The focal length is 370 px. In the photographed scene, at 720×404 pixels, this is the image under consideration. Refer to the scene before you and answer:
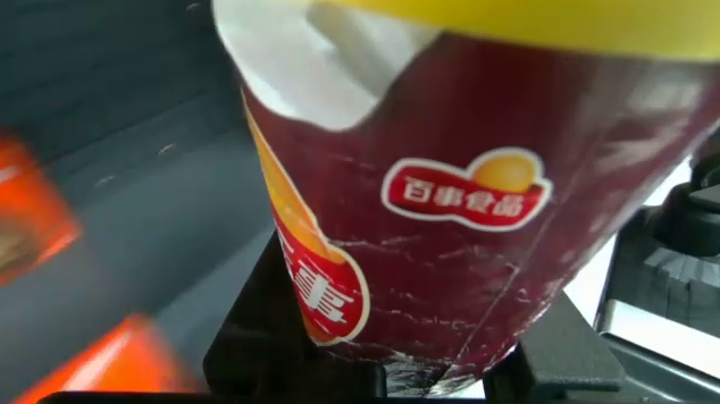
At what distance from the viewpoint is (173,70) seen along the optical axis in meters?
0.36

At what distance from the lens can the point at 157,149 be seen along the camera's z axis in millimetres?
378

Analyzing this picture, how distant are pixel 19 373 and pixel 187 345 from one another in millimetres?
103

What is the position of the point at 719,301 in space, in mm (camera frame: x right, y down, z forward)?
(409, 113, 417)

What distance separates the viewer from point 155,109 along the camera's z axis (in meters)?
0.36

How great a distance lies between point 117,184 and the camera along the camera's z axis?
355 mm

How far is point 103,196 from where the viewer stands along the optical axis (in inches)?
13.70

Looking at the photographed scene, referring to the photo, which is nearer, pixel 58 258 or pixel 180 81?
pixel 58 258

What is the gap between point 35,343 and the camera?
0.827 feet

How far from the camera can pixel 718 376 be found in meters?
0.38

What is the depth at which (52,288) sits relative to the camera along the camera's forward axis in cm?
28.4

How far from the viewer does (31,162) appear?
0.29 metres

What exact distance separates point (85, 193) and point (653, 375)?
60.3 centimetres

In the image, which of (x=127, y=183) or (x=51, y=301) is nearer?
(x=51, y=301)

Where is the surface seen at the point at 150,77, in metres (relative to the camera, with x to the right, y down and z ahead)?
(-0.193, -0.115, 0.341)

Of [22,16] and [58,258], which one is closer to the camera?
[22,16]

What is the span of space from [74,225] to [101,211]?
24mm

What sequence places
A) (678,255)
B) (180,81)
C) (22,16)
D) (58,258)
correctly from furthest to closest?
(678,255) > (180,81) > (58,258) > (22,16)

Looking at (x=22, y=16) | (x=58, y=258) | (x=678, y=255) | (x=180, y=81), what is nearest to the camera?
(x=22, y=16)

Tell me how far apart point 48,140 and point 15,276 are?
0.11m

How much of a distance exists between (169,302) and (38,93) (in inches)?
7.32

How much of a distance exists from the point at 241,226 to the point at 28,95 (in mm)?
184

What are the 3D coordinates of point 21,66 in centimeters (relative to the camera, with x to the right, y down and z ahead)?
(-24.1, -9.6, 26.2)
